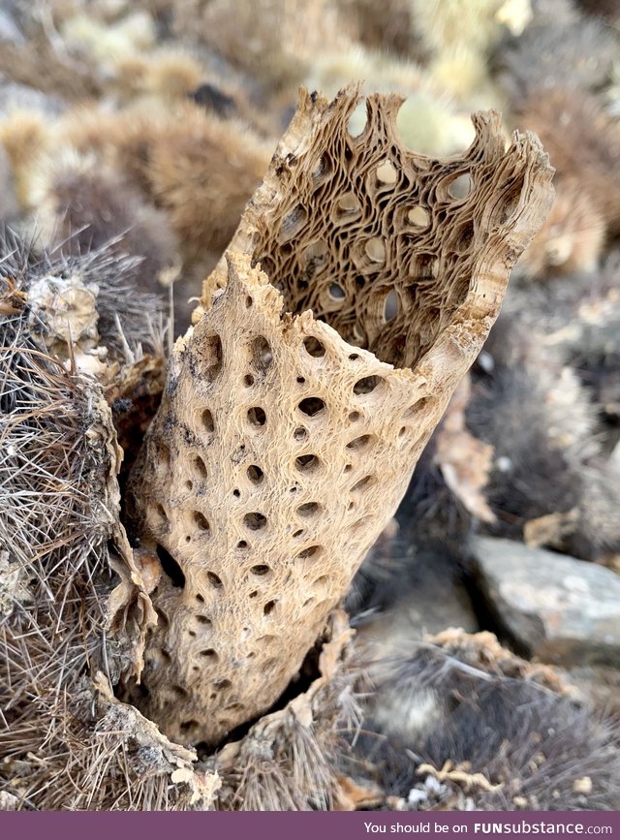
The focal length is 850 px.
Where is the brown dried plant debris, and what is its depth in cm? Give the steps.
Location: (316, 398)
Opposite edges: (166, 728), (476, 117)
Apparent size = √((476 - 166)² + (728 - 117)²) = 685 px
True size ≈ 19.0 cm
Depth = focal length × true size / apparent size = 850 × 19.0 / 685 = 23.6 cm
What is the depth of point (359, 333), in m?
0.277
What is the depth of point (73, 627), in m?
0.244
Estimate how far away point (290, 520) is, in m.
0.224
